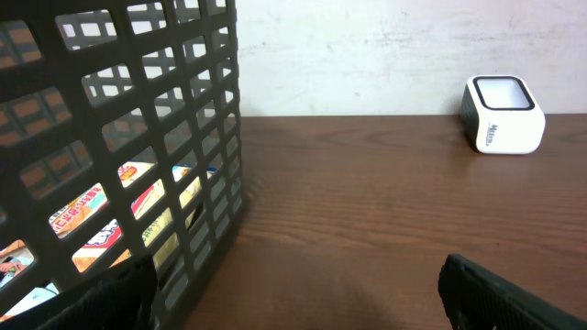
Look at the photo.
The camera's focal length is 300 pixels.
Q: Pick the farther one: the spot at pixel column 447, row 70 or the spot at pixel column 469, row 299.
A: The spot at pixel column 447, row 70.
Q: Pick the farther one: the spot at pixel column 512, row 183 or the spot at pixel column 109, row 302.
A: The spot at pixel column 512, row 183.
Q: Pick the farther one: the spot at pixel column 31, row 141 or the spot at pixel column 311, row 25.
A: The spot at pixel column 311, row 25.
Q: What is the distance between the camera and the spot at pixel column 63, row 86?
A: ~10.8 cm.
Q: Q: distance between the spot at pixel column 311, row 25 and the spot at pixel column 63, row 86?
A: ~48.8 cm.
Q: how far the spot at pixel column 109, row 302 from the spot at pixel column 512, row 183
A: ~45.7 cm.
